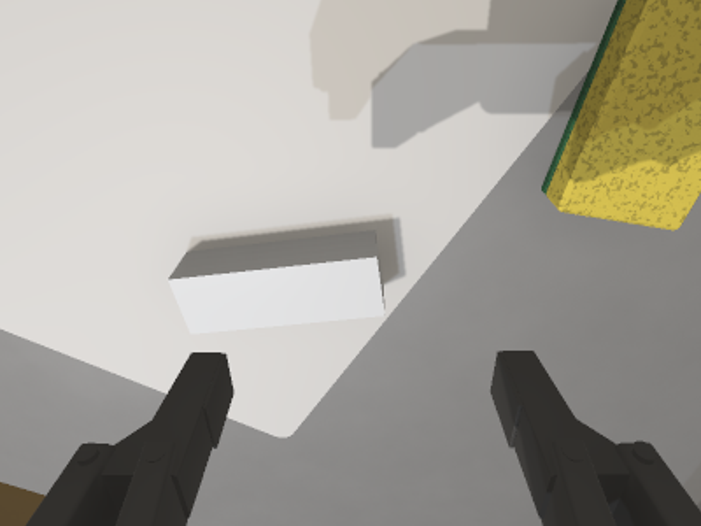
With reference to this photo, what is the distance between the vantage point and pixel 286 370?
0.299 meters

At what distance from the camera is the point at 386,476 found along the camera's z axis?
36.2 centimetres

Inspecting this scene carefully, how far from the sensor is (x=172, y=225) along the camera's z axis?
241 millimetres

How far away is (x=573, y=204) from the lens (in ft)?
0.654

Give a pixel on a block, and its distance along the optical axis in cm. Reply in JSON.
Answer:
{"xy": [281, 283], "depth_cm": 22.6}

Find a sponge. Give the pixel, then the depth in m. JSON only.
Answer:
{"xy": [663, 106], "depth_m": 0.174}

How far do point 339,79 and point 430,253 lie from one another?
0.346ft

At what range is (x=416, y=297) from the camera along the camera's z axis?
26.4cm

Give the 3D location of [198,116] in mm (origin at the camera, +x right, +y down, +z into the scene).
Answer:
(-73, -71, 207)

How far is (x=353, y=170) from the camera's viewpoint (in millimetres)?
220

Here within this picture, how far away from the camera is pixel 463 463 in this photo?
0.350m

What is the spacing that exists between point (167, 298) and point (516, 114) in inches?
8.68

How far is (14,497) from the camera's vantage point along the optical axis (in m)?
1.869

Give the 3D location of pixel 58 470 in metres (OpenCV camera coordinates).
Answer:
(-0.238, 0.167, 0.372)
